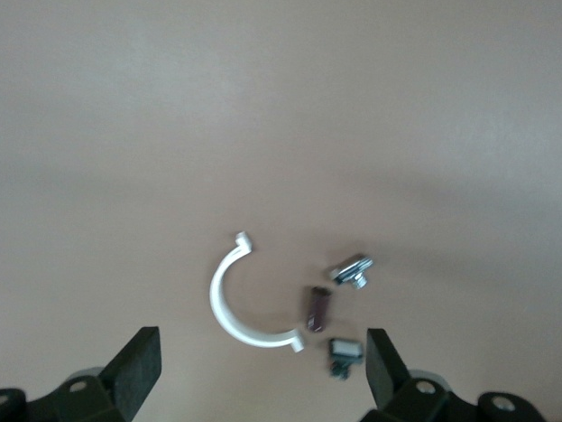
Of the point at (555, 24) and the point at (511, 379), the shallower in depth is the point at (555, 24).
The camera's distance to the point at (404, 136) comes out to 0.467 meters.
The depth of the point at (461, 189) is 0.479 meters.
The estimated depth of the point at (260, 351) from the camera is 0.556 meters.
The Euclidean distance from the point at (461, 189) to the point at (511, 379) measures 0.323 meters.
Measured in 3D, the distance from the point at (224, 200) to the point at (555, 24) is 0.475 meters.
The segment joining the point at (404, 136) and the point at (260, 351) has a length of 0.391 meters.
